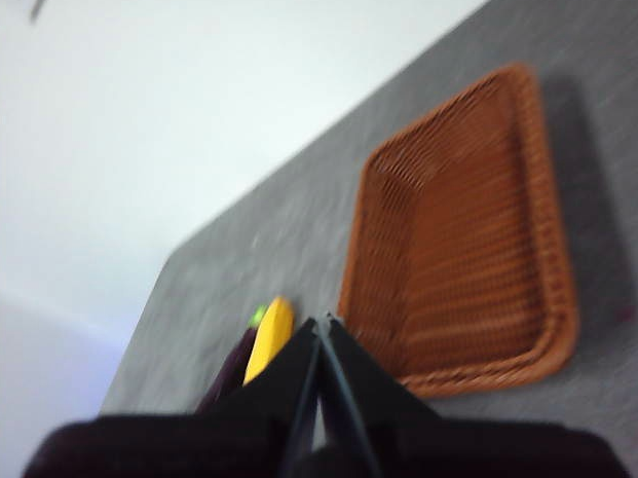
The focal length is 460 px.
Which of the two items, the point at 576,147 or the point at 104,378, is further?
the point at 104,378

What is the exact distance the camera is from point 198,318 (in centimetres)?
78.5

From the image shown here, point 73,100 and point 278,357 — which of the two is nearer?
point 278,357

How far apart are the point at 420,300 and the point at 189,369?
440mm

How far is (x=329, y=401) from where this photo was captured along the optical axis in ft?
0.349

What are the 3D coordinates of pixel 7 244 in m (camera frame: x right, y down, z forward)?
(-0.744, 0.012, 1.124)

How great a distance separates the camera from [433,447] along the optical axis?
0.054 m

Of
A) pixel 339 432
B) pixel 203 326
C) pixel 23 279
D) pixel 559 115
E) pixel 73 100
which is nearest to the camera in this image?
pixel 339 432

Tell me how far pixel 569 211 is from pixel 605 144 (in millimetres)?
62

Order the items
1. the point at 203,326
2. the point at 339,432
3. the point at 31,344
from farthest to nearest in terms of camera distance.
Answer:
the point at 31,344 > the point at 203,326 > the point at 339,432

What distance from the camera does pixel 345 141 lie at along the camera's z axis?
72.0cm

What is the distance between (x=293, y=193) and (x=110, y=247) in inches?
22.88

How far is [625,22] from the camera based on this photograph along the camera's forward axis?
1.344 ft

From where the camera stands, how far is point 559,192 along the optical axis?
1.201 ft

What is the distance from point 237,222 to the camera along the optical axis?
89.3cm

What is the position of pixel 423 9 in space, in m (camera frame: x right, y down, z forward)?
(0.144, -0.315, 0.636)

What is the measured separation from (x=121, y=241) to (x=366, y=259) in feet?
2.782

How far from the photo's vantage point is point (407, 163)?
18.70 inches

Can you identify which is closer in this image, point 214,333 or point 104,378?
point 214,333

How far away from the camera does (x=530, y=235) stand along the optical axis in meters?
0.357

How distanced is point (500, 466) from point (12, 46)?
37.09 inches

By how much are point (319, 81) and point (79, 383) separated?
0.908 meters

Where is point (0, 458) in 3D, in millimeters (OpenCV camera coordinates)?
(-673, 465, 983)
